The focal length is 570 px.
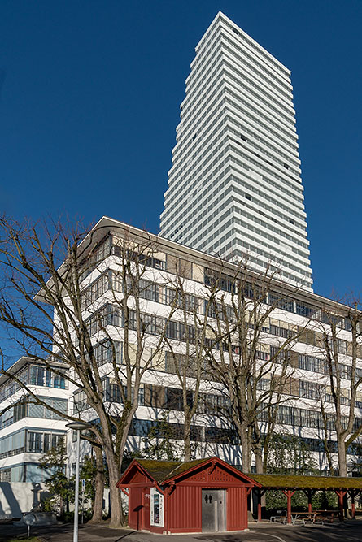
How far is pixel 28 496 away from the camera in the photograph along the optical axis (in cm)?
4397

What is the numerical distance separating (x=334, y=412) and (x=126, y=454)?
27.9 metres

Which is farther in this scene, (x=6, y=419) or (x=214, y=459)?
(x=6, y=419)

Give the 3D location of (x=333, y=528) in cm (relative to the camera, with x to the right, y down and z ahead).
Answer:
(899, 1515, 3334)

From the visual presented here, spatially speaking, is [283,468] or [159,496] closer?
[159,496]

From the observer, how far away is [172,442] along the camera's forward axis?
45.6 metres

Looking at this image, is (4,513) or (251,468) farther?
(251,468)

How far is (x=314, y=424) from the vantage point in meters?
59.2

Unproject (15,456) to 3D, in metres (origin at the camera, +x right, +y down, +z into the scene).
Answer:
(-14.89, 16.64, 50.91)

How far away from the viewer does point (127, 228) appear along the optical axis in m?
47.8

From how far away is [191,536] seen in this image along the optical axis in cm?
2747

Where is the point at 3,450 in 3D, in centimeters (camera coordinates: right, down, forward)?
(-1717, 1740, 5494)

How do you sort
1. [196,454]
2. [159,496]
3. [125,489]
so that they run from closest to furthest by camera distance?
1. [159,496]
2. [125,489]
3. [196,454]

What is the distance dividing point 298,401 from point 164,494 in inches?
1298

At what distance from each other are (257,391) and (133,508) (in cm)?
2607

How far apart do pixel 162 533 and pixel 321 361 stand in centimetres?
3796

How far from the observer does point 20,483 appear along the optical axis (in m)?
43.8

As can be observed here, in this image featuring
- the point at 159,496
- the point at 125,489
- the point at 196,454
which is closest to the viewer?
the point at 159,496

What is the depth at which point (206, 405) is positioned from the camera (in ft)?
162

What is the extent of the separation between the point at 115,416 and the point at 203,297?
14.4 meters

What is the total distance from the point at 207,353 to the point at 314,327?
25674 mm

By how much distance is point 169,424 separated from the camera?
4659cm

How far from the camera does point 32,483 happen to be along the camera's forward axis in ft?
145
